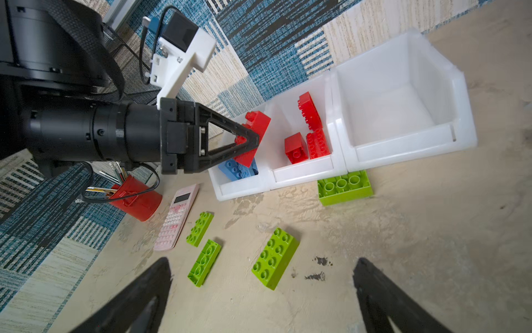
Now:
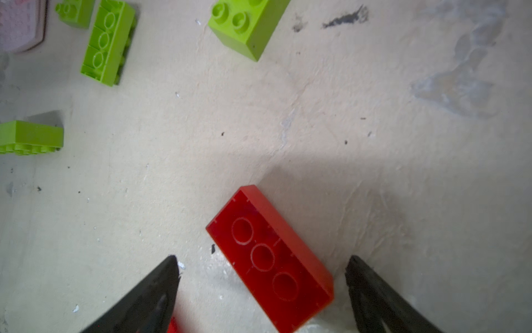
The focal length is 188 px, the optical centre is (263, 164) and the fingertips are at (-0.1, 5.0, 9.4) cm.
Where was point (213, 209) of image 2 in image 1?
out of view
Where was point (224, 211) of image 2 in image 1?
out of view
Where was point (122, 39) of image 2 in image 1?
[212, 260]
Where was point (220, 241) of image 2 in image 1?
out of view
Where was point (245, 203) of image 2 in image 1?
out of view
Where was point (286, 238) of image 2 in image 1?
out of view
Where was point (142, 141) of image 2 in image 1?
[205, 329]
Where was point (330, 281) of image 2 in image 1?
out of view
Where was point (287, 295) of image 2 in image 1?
out of view
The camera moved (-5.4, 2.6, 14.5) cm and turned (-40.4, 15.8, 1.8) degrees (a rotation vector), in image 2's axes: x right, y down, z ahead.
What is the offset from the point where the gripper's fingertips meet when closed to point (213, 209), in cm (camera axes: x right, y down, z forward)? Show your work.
In image 1: out of view, so can't triangulate
Depth by eye ~ 12.9 cm
Right of the camera ~ -3.5 cm
Down from the camera ~ 2.9 cm
Offset = (right, down, depth) - fingertips = (-3.5, 2.9, 12.9) - (-0.1, 5.0, 9.4) = (-3.4, -2.1, 3.5) cm
If I closed now, would that point be between the fingertips? no
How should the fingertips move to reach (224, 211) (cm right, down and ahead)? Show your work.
In image 1: out of view, so can't triangulate
Depth by eye ~ 10.2 cm
Right of the camera ~ -2.1 cm
Down from the camera ~ 2.4 cm
Offset = (right, down, depth) - fingertips = (-2.1, 2.4, 10.2) - (-0.1, 5.0, 9.4) = (-2.0, -2.6, 0.8) cm
If I closed now, would that point be between the fingertips? no
